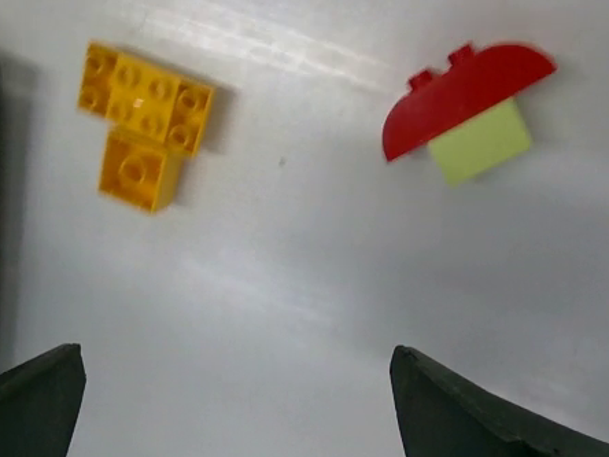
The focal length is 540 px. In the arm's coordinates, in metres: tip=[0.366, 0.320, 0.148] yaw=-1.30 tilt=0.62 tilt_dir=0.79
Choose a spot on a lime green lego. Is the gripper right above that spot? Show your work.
Lime green lego: pixel (493, 136)
Where the gripper would land: (332, 247)
Gap right in the image ≈ 0.063 m
Gap up in the image ≈ 0.055 m
Image right, in the arm's axes = (cos(yaw), sin(yaw)) = (cos(-1.30), sin(-1.30)) = (0.267, -0.964)
Image up, in the arm's axes = (-sin(yaw), cos(yaw)) = (0.964, 0.267)
Move = gap right · image right + gap up · image up = 0.063 · (0.267, -0.964) + 0.055 · (0.964, 0.267) = (0.070, -0.046) m
New position = tip + move = (0.366, 0.320) + (0.070, -0.046) = (0.436, 0.274) m
Length of the move = √(0.070² + (-0.046)²) = 0.084 m
Lined up (within 0.02 m)? 0.084 ≥ 0.02, so no
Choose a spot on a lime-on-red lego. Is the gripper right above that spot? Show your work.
Lime-on-red lego: pixel (483, 77)
Where the gripper would land: (332, 247)
Gap right in the image ≈ 0.057 m
Gap up in the image ≈ 0.074 m
Image right, in the arm's axes = (cos(yaw), sin(yaw)) = (cos(-1.30), sin(-1.30)) = (0.267, -0.964)
Image up, in the arm's axes = (-sin(yaw), cos(yaw)) = (0.964, 0.267)
Move = gap right · image right + gap up · image up = 0.057 · (0.267, -0.964) + 0.074 · (0.964, 0.267) = (0.087, -0.035) m
New position = tip + move = (0.366, 0.320) + (0.087, -0.035) = (0.453, 0.285) m
Length of the move = √(0.087² + (-0.035)²) = 0.094 m
Lined up (within 0.02 m)? 0.094 ≥ 0.02, so no
